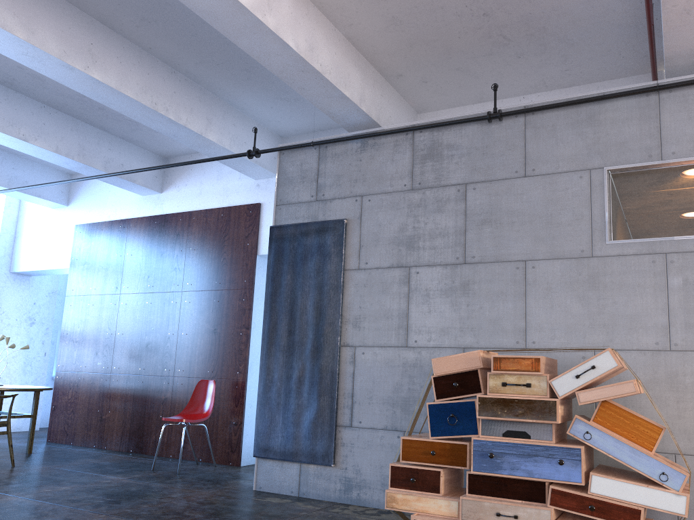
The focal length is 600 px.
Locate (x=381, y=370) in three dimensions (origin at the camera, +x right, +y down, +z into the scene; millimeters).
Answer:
(75, 835, 5166)

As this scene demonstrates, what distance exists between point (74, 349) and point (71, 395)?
0.65m

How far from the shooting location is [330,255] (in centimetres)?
555

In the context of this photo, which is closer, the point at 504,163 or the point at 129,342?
the point at 504,163

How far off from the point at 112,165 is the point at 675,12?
643cm

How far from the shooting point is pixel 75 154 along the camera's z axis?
7.12 meters

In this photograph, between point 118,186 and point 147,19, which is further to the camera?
point 118,186

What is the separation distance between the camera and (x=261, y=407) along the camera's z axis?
5.61 m

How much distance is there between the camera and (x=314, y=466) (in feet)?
17.4

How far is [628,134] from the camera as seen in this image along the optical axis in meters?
4.57

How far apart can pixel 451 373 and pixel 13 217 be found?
8.52 m

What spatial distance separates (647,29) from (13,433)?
32.7ft

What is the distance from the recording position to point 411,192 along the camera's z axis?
5.34m

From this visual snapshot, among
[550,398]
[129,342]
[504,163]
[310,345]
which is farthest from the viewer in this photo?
[129,342]

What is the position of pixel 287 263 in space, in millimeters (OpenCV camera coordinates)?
(-816, -97, 5770)

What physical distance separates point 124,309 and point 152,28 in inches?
167

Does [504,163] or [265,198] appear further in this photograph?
[265,198]

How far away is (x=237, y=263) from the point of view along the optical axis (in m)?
7.42

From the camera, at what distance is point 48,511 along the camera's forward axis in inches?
173

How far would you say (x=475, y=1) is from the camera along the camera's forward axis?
4.65 meters

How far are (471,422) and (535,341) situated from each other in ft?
3.11

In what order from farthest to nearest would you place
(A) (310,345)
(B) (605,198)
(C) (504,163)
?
1. (A) (310,345)
2. (C) (504,163)
3. (B) (605,198)

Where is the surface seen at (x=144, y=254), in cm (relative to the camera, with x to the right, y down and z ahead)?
(-312, -26, 820)
